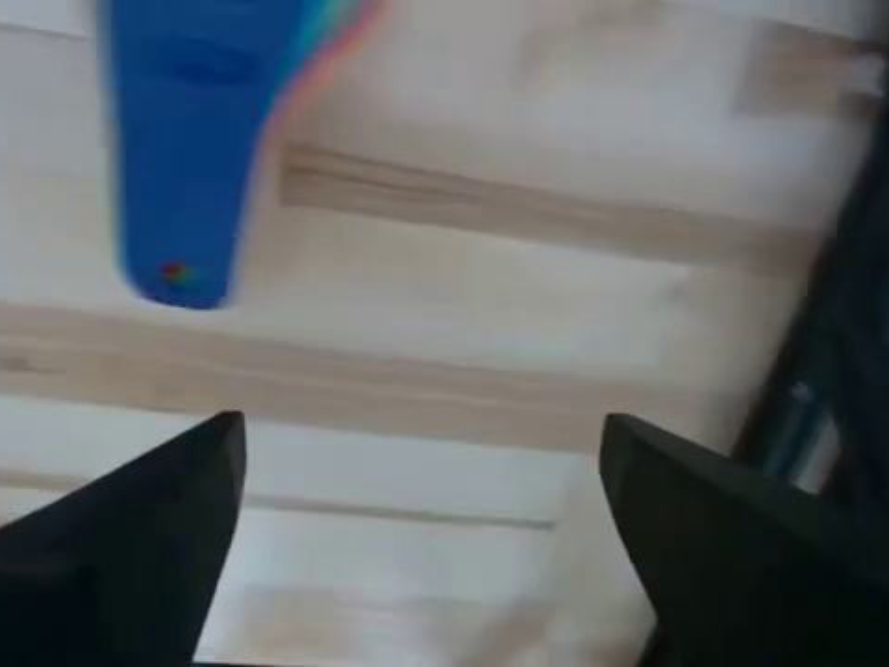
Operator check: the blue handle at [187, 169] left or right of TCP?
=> Left.
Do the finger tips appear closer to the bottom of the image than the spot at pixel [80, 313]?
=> Yes.
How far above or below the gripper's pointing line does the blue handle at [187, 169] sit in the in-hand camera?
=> 43 mm up.
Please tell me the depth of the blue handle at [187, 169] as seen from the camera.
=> 144 mm.
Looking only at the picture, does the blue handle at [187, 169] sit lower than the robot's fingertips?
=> No.
